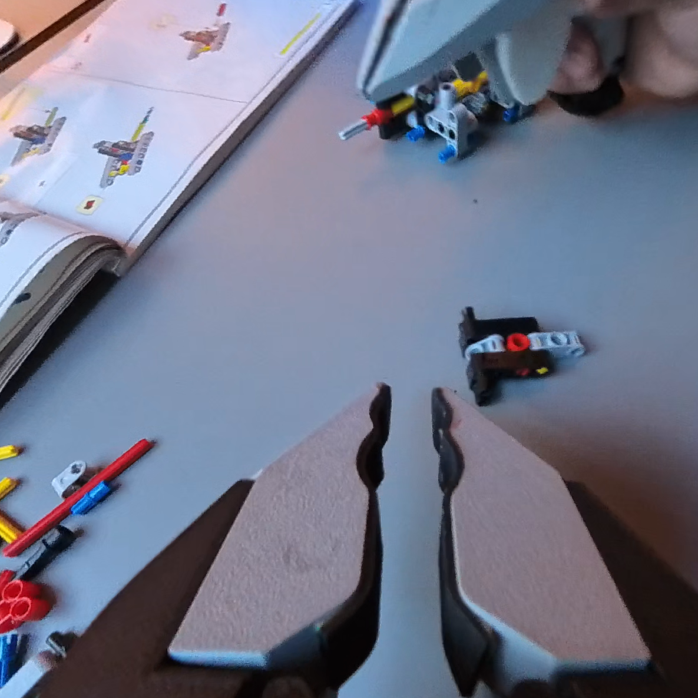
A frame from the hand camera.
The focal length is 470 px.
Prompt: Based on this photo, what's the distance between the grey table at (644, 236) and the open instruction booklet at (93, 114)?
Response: ~343mm

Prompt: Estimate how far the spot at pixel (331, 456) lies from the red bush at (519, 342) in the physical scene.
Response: roughly 110mm

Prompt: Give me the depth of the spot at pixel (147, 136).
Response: The camera is 334mm from the spot at pixel (147, 136).

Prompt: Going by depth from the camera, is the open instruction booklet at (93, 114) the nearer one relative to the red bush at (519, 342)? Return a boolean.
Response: false

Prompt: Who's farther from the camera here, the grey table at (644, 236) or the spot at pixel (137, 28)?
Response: It's the spot at pixel (137, 28).

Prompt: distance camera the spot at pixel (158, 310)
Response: Roughly 252mm.

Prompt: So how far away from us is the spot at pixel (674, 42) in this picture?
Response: Somewhere near 212mm.

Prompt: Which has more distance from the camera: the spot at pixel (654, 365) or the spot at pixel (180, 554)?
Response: The spot at pixel (654, 365) is more distant.

